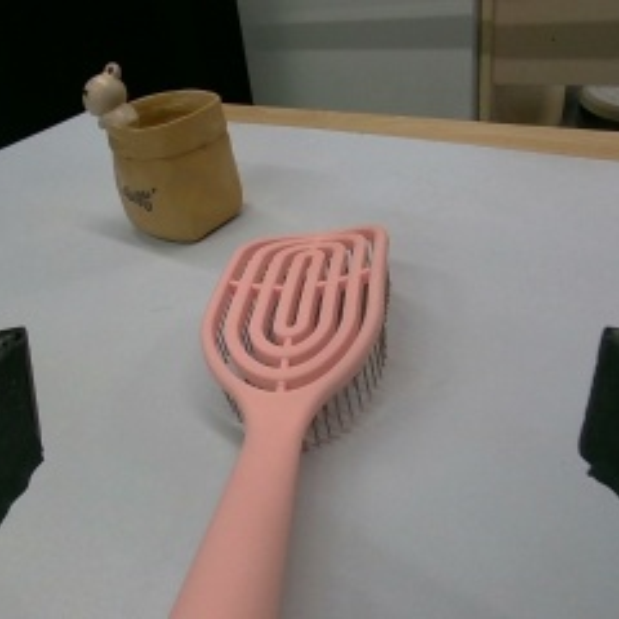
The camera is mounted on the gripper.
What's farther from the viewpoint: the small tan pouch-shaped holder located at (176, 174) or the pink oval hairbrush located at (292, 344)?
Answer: small tan pouch-shaped holder
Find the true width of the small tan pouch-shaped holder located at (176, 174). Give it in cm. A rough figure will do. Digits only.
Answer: 7
